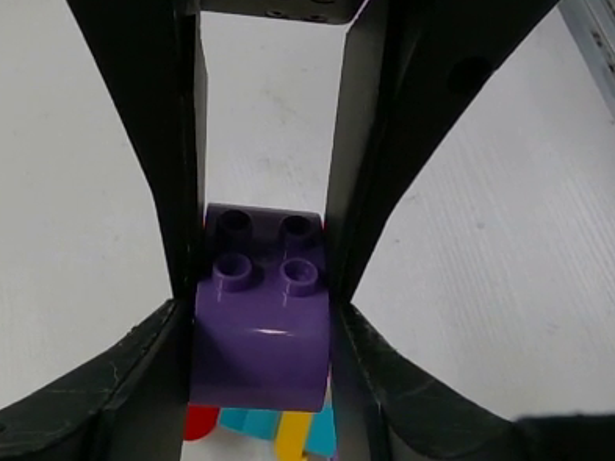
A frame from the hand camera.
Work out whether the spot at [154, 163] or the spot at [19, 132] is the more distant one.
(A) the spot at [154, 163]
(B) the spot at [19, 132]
(B) the spot at [19, 132]
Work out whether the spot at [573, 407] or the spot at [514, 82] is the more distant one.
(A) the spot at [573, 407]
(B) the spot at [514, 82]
(B) the spot at [514, 82]
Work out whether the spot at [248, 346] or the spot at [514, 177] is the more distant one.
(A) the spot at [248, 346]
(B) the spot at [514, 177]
(B) the spot at [514, 177]
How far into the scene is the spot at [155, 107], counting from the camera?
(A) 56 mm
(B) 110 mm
(B) 110 mm
